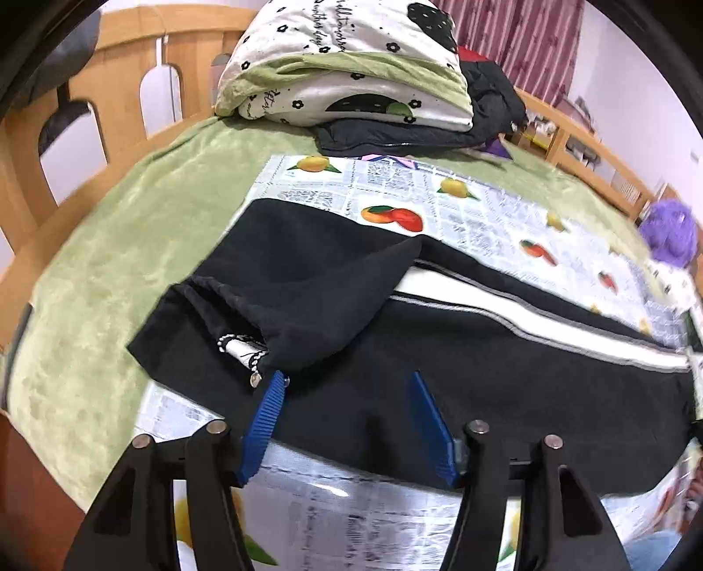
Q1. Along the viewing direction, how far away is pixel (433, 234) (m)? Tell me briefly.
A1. The depth is 0.332 m.

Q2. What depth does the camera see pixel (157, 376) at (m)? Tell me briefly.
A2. Roughly 0.176 m from the viewpoint.

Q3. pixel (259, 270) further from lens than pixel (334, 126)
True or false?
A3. false

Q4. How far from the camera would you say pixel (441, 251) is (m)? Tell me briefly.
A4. Close to 0.279 m.

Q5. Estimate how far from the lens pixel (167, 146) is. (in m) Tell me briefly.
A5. Somewhere near 0.422 m.

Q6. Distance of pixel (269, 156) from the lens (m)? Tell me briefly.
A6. I'd say 0.433 m.

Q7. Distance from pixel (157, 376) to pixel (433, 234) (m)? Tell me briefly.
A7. 0.343 m or so.

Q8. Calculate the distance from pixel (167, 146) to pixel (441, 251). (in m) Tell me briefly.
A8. It's about 0.598 m.

